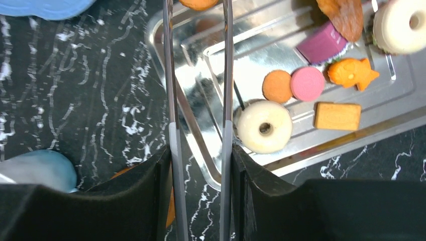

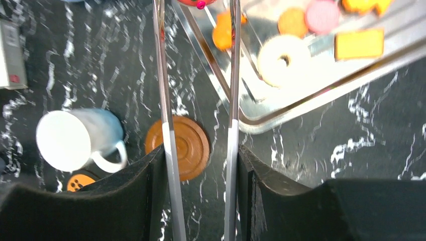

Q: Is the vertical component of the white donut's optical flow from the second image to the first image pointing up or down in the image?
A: down
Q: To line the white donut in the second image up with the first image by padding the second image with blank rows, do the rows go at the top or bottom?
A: top
